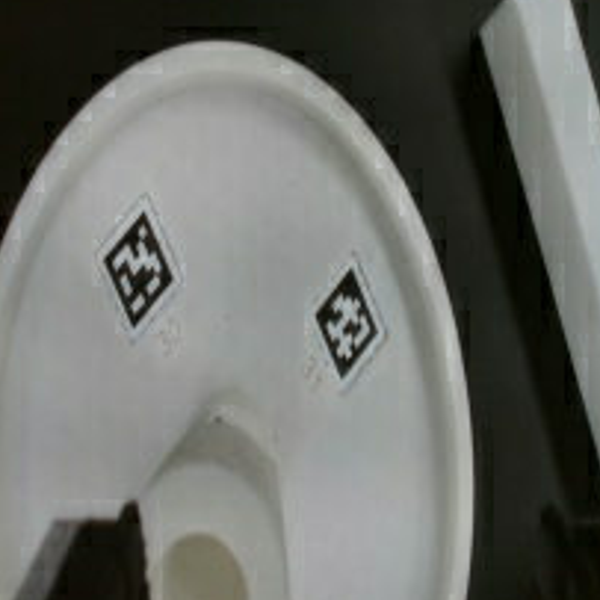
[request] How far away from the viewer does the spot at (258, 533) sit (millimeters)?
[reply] 109 mm
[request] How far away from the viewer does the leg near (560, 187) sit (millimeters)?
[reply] 192 mm
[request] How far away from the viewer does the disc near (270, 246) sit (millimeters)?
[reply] 202 mm
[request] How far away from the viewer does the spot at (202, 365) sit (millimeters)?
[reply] 199 mm
